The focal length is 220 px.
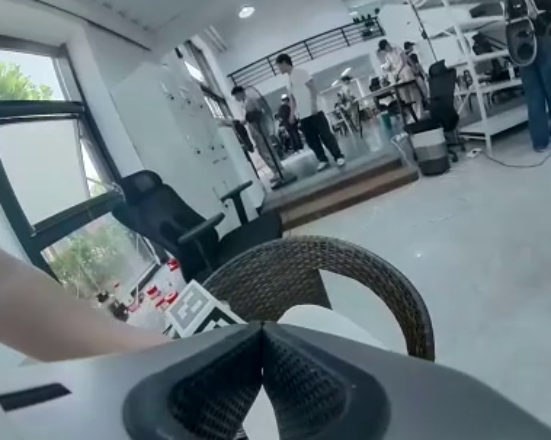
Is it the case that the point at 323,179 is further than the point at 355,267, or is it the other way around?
the point at 323,179

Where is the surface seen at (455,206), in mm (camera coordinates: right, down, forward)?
(1374, -92, 1422)

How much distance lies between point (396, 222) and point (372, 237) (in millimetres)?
238

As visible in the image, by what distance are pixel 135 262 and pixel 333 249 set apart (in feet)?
5.889

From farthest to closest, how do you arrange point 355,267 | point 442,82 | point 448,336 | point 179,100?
point 442,82 → point 179,100 → point 448,336 → point 355,267

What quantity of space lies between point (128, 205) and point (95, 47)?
1571mm

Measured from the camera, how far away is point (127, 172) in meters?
1.541

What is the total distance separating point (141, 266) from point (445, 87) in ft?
12.088

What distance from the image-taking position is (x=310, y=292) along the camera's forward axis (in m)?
0.552

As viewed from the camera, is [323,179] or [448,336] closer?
[448,336]

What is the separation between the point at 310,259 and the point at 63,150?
191.2cm

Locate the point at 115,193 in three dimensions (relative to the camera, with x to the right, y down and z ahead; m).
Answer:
(-1.284, -0.207, 1.506)

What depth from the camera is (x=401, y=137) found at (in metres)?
2.649

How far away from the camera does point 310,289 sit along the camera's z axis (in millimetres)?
551

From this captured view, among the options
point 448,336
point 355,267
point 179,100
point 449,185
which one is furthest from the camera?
point 449,185

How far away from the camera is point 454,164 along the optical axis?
200.7 cm

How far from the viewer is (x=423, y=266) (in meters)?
1.123

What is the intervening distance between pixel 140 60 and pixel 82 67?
89.1 cm

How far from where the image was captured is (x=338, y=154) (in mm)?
2921

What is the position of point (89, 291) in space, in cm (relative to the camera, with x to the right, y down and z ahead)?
(-124.8, 49.3, 116.0)

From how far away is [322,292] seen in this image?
0.549m

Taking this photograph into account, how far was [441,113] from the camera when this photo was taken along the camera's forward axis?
2.060 meters

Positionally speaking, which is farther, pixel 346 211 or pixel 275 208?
pixel 275 208
